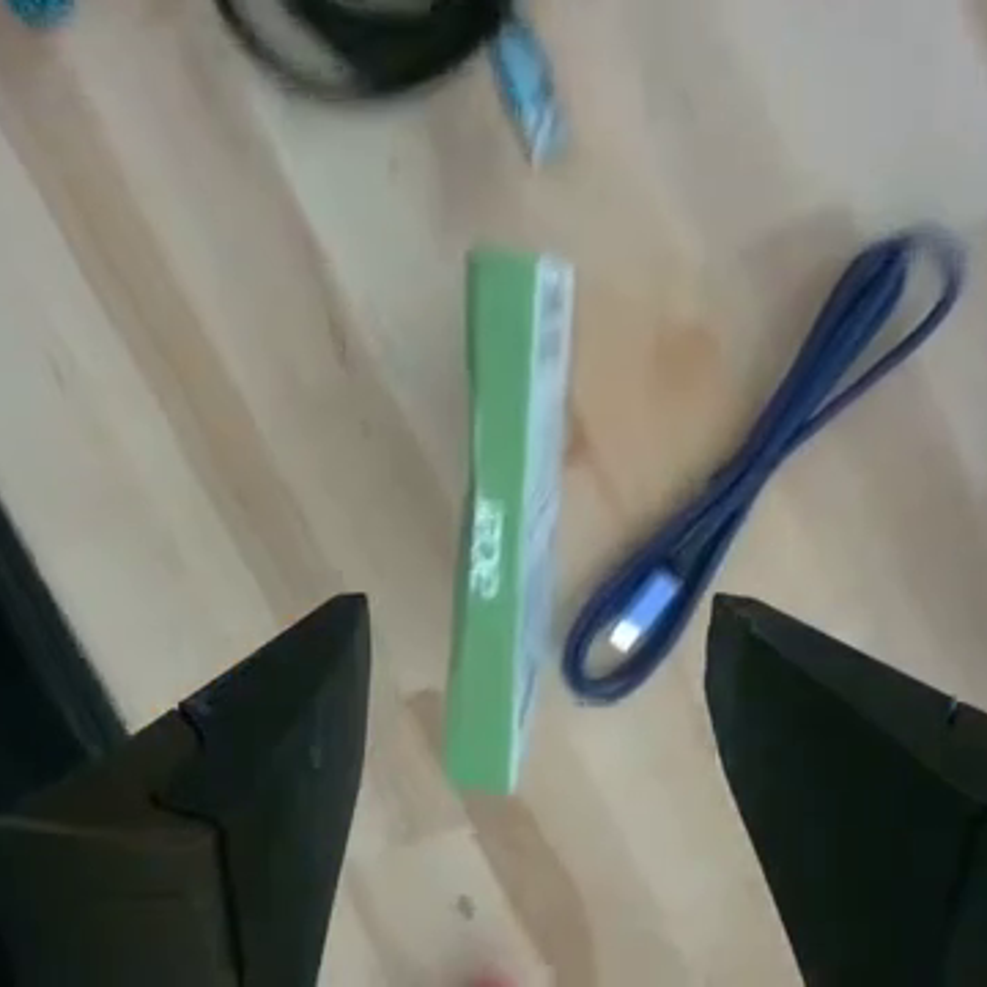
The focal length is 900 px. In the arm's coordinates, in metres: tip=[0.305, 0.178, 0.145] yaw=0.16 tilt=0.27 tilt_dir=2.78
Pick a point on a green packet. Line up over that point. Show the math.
Green packet: at (519, 283)
Going straight down, the gripper lands at: (633, 440)
Gap right in the picture ≈ -0.018 m
Gap up in the picture ≈ 0.043 m
Picture right, in the arm's axes = (cos(yaw), sin(yaw)) = (cos(0.16), sin(0.16)) = (0.987, 0.159)
Picture up, in the arm's axes = (-sin(yaw), cos(yaw)) = (-0.159, 0.987)
Move = gap right × picture right + gap up × picture up = -0.018 × (0.987, 0.159) + 0.043 × (-0.159, 0.987) = (-0.025, 0.040) m
Goal = tip + move = (0.305, 0.178) + (-0.025, 0.040) = (0.280, 0.218) m
Distance to move = √((-0.025)² + 0.040²) = 0.047 m
Lined up already (within 0.02 m)? 0.047 ≥ 0.02, so no
